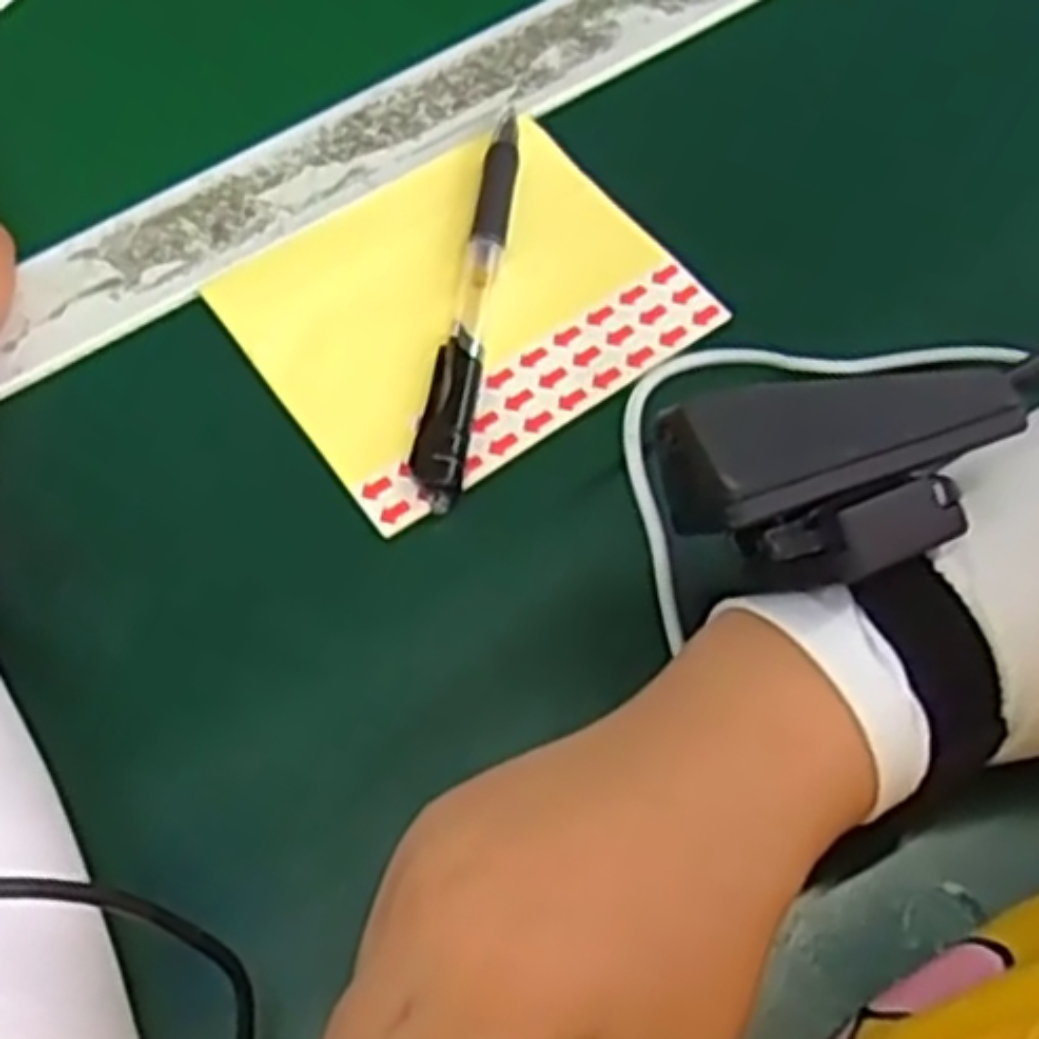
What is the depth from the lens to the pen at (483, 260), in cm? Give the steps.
Edges: (509, 110), (436, 515)
True size across the view: about 11.9 cm
Apparent size = sqrt((509 - 436)^2 + (515 - 110)^2) = 412 px
Focal length: about 1290 px
Distance from the camera = focal length * true size / apparent size = 1290 * 11.9 / 412 = 37.3 cm
